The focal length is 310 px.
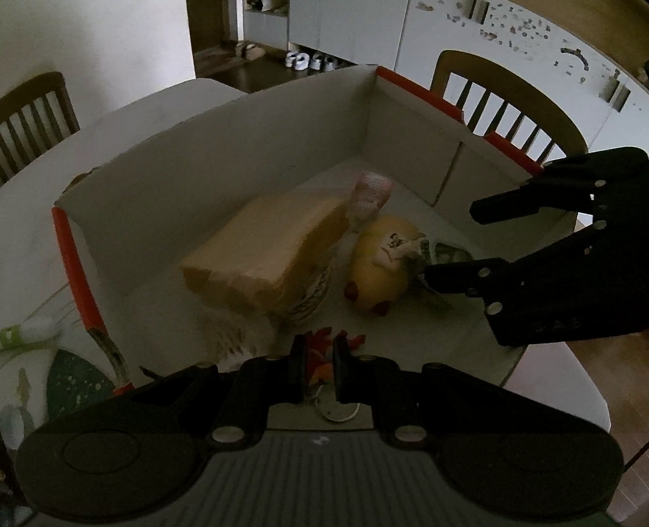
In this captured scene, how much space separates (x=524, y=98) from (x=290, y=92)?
26.02 inches

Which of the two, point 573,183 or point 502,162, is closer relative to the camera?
point 573,183

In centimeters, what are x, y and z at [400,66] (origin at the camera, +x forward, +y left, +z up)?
(155.0, -45.8, 117.4)

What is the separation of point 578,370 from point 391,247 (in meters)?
0.222

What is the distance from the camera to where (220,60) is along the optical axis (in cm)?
206.9

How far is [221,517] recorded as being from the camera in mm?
35

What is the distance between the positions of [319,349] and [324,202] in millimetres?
96

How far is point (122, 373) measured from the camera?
0.093 metres

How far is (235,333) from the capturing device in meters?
0.169

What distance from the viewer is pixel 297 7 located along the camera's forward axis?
1.675 m

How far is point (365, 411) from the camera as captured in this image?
0.182 metres

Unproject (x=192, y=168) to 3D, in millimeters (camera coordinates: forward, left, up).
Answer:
(185, 86, 62)

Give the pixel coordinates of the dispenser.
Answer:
(448, 255)

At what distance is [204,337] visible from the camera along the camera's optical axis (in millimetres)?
197

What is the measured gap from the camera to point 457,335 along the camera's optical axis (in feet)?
0.697

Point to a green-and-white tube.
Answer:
[20,334]

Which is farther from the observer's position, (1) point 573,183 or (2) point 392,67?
(2) point 392,67

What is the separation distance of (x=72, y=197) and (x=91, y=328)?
0.087 m
